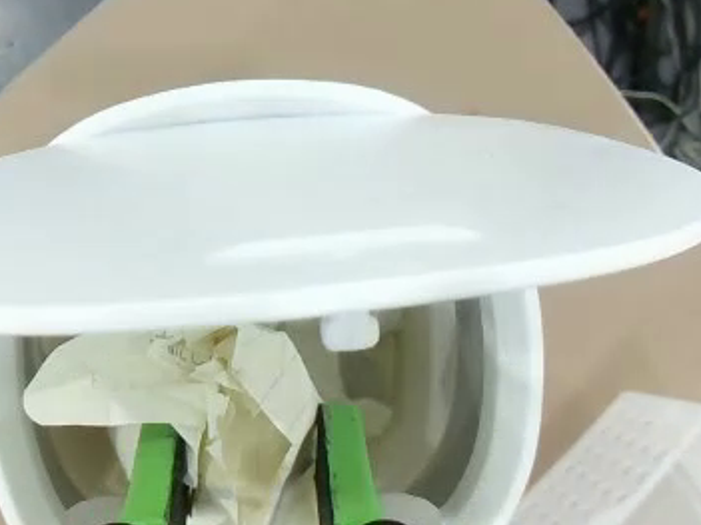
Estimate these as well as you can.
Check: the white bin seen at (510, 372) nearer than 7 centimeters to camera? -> No.
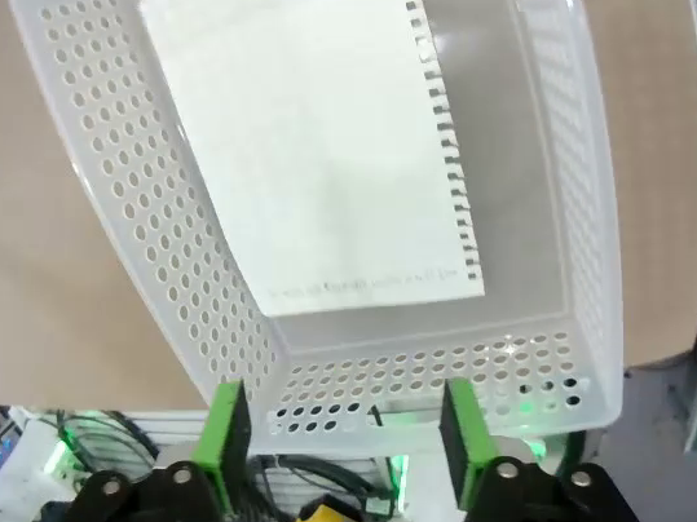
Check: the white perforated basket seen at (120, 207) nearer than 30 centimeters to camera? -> Yes.
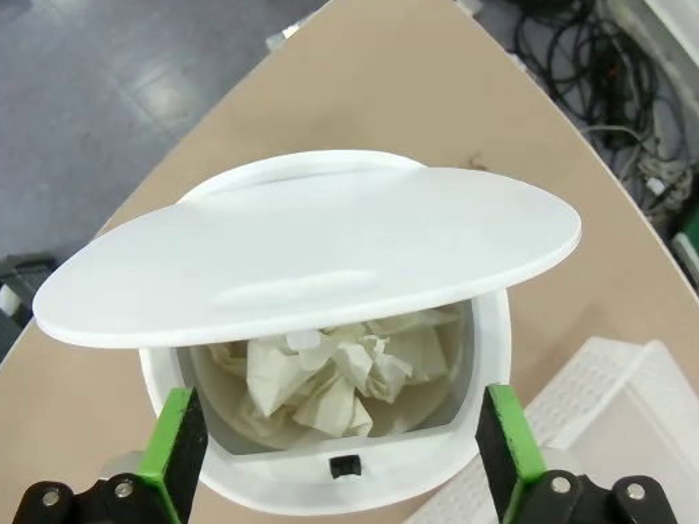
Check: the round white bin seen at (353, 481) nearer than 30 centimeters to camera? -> Yes.
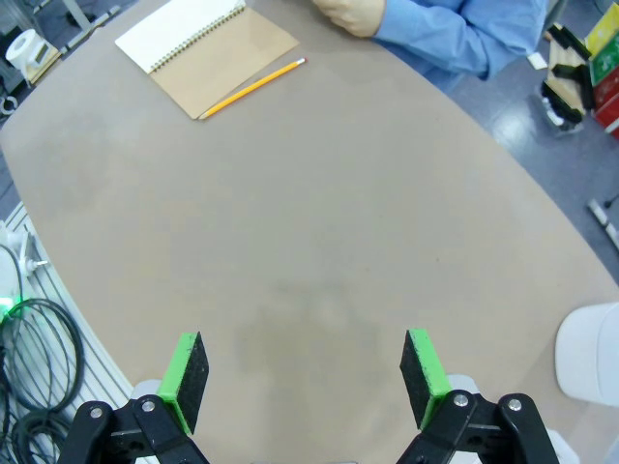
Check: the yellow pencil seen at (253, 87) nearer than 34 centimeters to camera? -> No.
